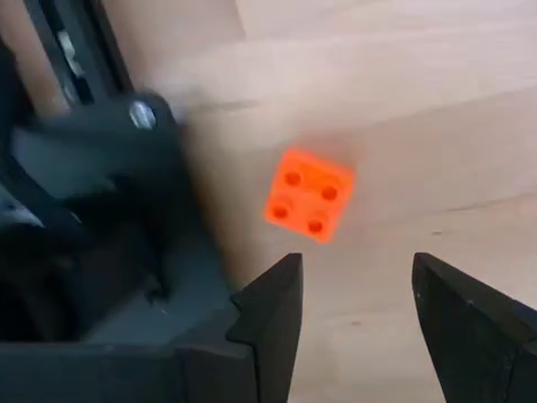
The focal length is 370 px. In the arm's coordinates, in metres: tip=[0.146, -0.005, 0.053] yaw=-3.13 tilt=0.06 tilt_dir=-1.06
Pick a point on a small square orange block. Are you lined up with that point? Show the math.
Small square orange block: pixel (309, 196)
Where the gripper would land: (344, 212)
Offset right in the picture: about -0.015 m
Offset up in the picture: about 0.006 m
Picture right, in the arm's axes = (cos(yaw), sin(yaw)) = (cos(-3.13), sin(-3.13)) = (-1.000, -0.012)
Picture up, in the arm's axes = (-sin(yaw), cos(yaw)) = (0.012, -1.000)
Move = offset right * picture right + offset up * picture up = -0.015 * (-1.000, -0.012) + 0.006 * (0.012, -1.000) = (0.015, -0.006) m
Target = tip + move = (0.146, -0.005) + (0.015, -0.006) = (0.161, -0.011) m
Distance to move = sqrt(0.015^2 + (-0.006)^2) = 0.016 m
Lined up (within 0.02 m)? 0.016 < 0.02, so yes
